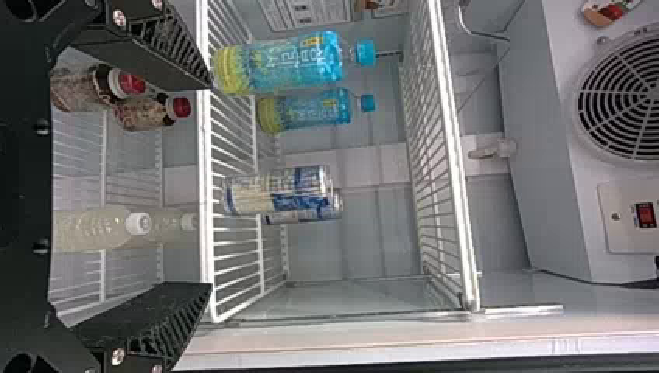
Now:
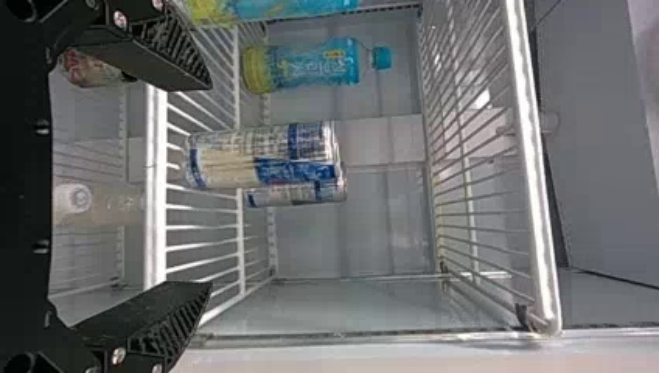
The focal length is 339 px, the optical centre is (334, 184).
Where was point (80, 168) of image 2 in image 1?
[126, 195]
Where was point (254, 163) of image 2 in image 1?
[270, 197]
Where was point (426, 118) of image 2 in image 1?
[409, 146]
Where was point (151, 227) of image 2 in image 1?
[203, 245]
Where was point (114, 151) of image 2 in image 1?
[152, 179]
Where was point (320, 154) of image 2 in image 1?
[317, 189]
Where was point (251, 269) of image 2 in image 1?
[268, 274]
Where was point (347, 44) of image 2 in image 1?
[339, 94]
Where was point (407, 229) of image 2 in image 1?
[397, 238]
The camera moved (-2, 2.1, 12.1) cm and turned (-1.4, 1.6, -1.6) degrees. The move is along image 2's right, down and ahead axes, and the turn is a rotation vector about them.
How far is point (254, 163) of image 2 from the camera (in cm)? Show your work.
Same point in image 1: (270, 197)
Lens distortion: small
Corrected for the turn = (270, 197) rotated by (1.4, -1.6, 1.6) degrees = (260, 187)
Disparity in y = 187 - 163 = 24 px
Pixels from centre = 187 - 184 = 3 px
Depth = (focal length * move down - pixels from centre * move ahead) / disparity = (339 * 2.1 - 3 * 12.1) / 24 = (711.9 - 36.3) / 24 = 675.6 / 24 = 28.2 cm
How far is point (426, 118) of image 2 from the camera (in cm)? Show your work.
Same point in image 1: (409, 146)
Lens distortion: small
Corrected for the turn = (409, 146) rotated by (1.4, -1.6, 1.6) degrees = (400, 140)
Disparity in x = 400 - 426 = -26 px
Pixels from centre = 400 - 334 = 66 px
Depth = (focal length * move right - pixels from centre * move ahead) / disparity = (339 * (-2) - 66 * 12.1) / (-26) = (-678 - 798.6) / (-26) = -1476.6 / (-26) = 56.8 cm
